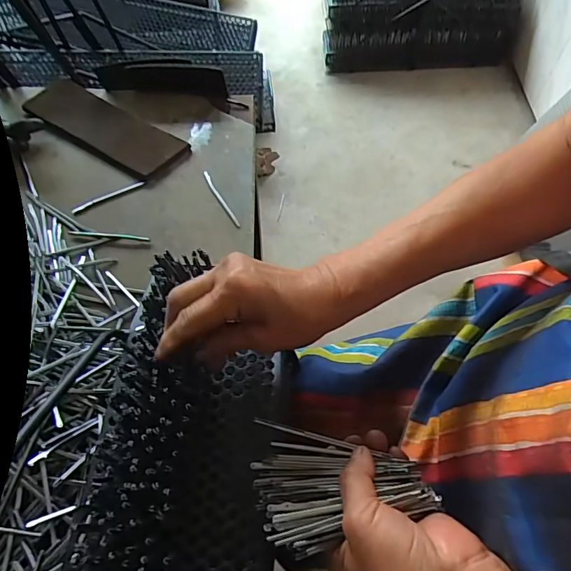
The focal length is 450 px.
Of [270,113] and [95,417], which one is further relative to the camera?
[270,113]

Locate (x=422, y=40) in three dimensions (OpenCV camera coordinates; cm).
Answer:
(43.4, -77.9, 141.5)

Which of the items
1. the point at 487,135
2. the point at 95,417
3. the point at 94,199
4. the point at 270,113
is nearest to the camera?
the point at 95,417

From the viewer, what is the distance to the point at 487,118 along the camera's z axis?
138.8 centimetres

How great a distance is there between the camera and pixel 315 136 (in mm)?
1351

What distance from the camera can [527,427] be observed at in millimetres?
262

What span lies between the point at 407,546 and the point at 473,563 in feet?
0.12

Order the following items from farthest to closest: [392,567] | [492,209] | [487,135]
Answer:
[487,135], [492,209], [392,567]

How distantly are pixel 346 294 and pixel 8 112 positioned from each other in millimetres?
651

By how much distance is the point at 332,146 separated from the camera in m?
1.33

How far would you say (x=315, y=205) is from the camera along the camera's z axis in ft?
4.05

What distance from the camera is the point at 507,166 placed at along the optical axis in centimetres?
32.4

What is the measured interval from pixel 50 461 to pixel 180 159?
15.92 inches

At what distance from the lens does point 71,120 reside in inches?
25.64

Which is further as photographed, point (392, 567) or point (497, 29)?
point (497, 29)

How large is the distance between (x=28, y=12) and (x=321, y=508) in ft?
3.19

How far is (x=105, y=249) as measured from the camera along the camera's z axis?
552mm

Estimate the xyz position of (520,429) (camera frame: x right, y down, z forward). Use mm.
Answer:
(141, 87, 267)

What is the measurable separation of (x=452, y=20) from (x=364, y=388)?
1.38 metres

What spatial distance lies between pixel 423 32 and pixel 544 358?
1.43 metres

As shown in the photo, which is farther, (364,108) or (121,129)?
(364,108)

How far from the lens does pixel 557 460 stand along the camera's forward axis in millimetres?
231

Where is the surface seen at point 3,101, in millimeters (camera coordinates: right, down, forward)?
(-433, -283, 683)
